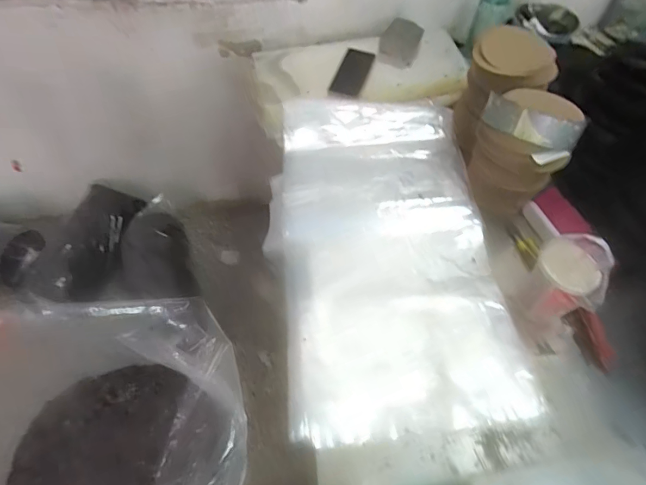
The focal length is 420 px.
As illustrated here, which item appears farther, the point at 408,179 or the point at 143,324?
the point at 408,179

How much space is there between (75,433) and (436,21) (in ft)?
3.907

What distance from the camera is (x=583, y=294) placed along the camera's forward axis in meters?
0.609

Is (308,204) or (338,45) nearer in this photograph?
(308,204)

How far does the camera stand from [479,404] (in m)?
0.629

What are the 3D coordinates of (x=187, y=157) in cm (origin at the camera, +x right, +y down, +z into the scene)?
(-46.5, -29.1, 146.0)

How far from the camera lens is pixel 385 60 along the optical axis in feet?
3.420

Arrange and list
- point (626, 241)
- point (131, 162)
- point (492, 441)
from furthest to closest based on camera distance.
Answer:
1. point (131, 162)
2. point (626, 241)
3. point (492, 441)

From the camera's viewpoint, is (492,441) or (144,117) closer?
(492,441)

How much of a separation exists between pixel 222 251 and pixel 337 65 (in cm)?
81.6

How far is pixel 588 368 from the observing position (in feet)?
2.218

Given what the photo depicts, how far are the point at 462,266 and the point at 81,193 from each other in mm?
1312

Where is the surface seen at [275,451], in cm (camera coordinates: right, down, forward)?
(-13.2, 58.7, 119.0)

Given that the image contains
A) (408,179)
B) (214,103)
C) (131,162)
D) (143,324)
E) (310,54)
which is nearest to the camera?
(143,324)

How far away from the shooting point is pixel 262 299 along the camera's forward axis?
1.403 meters

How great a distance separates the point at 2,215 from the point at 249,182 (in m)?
0.858

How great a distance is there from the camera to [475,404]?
0.630 metres

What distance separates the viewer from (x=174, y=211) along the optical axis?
1.566 meters

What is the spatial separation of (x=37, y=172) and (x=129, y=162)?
11.75 inches

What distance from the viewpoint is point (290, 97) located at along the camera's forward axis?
3.113 ft

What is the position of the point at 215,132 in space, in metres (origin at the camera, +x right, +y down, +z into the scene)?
(-0.349, -0.356, 1.370)

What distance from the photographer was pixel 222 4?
1.026m

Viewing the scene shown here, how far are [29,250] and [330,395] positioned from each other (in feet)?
3.723
